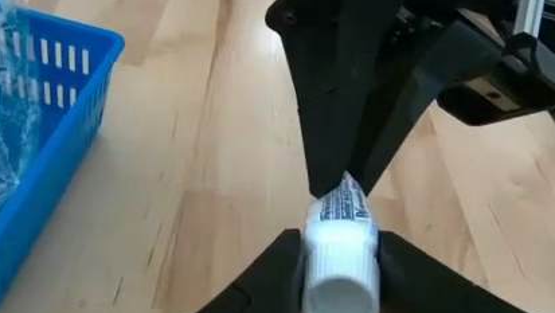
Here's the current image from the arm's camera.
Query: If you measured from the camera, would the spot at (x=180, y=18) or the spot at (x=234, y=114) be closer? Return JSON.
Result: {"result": "spot at (x=234, y=114)"}
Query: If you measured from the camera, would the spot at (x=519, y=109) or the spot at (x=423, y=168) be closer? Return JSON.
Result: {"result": "spot at (x=519, y=109)"}
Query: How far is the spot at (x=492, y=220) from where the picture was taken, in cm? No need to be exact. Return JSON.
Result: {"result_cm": 29}
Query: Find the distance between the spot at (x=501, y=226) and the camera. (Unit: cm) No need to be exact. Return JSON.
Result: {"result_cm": 29}
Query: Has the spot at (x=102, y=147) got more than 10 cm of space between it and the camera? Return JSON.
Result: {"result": true}
